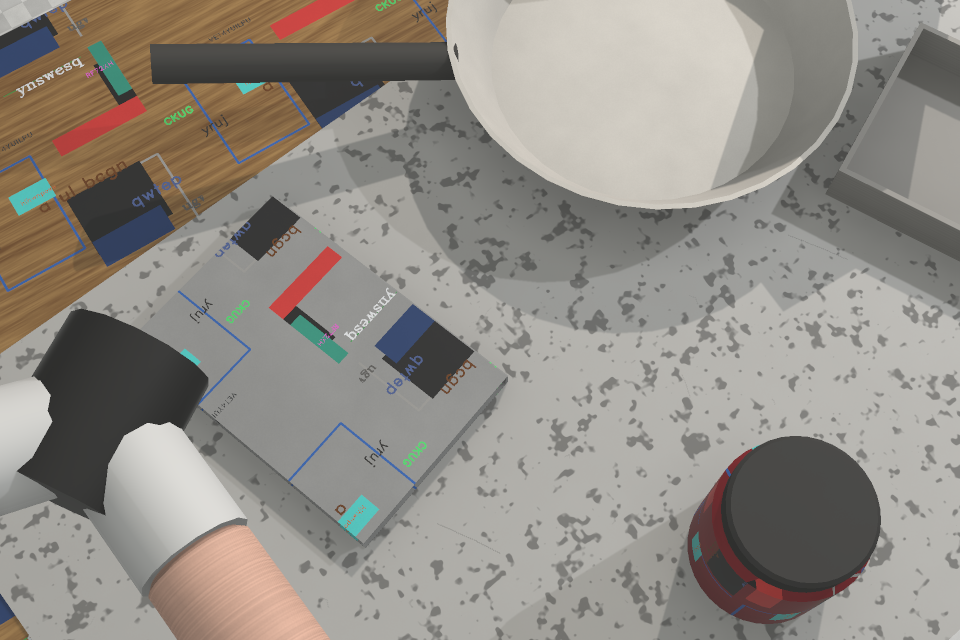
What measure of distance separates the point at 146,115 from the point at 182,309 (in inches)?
5.44

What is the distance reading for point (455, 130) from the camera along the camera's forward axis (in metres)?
0.735

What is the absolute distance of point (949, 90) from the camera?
745mm

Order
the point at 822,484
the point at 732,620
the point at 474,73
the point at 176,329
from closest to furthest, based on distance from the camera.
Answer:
the point at 822,484
the point at 732,620
the point at 176,329
the point at 474,73

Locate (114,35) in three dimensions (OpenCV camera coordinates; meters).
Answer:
(-0.228, -0.177, 0.761)

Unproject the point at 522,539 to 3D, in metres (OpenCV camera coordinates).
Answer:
(0.022, 0.116, 0.642)

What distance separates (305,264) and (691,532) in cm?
25.8

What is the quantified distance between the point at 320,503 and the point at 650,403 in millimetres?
187

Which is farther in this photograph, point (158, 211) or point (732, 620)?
point (158, 211)

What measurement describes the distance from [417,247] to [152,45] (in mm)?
184

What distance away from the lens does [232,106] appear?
2.435ft

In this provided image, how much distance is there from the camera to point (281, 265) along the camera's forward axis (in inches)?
27.10

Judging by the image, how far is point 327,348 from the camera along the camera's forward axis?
26.36 inches

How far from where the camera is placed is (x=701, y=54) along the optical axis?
75.2 centimetres

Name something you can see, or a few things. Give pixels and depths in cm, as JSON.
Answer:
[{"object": "jar", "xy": [784, 530], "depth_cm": 54.9}]

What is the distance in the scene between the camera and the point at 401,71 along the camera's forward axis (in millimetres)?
699

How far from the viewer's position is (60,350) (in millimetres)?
481

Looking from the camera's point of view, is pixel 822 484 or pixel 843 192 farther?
pixel 843 192
